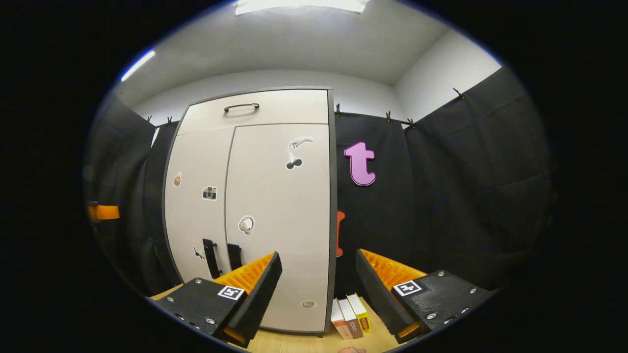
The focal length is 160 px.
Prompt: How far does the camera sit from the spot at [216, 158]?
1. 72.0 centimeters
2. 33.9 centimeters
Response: 2. 33.9 centimeters

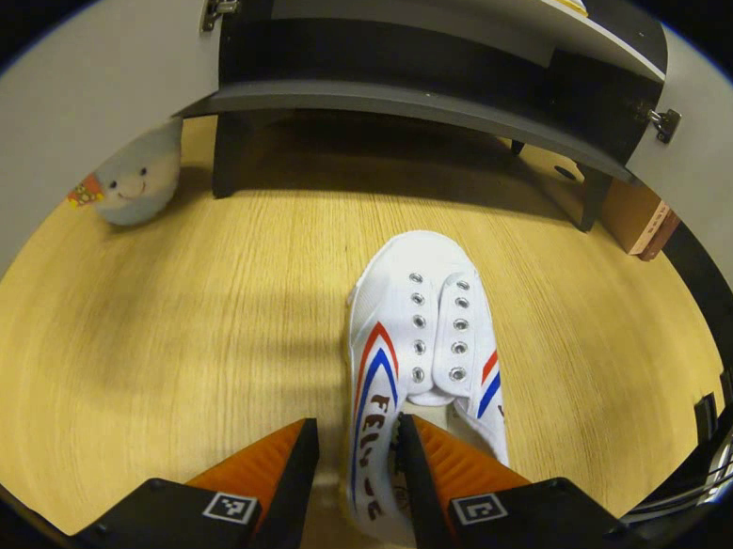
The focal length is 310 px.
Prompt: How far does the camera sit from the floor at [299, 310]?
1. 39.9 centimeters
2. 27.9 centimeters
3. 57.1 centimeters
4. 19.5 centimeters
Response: 4. 19.5 centimeters

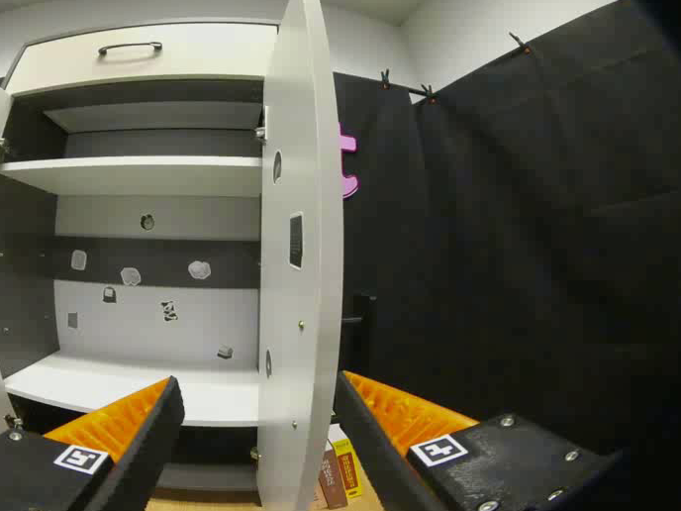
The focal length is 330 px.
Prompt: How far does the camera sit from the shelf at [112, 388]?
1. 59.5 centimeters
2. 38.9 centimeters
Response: 2. 38.9 centimeters

